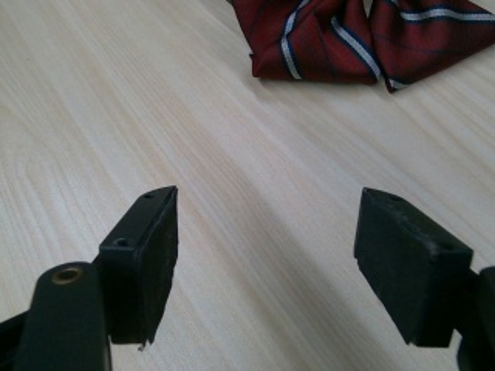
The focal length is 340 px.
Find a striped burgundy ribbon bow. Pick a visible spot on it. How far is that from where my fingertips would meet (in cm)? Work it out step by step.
Where the fingertips would meet: at (260, 211), depth ≈ 11.2 cm
Striped burgundy ribbon bow: at (316, 40), depth ≈ 16.8 cm
Ahead = object depth - fingertip depth = 16.8 - 11.2 = 5.6 cm
Right of the fingertips ≈ 3.3 cm
Down from the fingertips ≈ -8.2 cm
Straight-line distance = √(ahead² + right² + down²) = √(5.6² + 3.3² + (-8.2)²) = 10.5 cm
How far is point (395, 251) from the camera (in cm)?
8.1
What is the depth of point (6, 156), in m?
0.198
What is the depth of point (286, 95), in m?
0.186
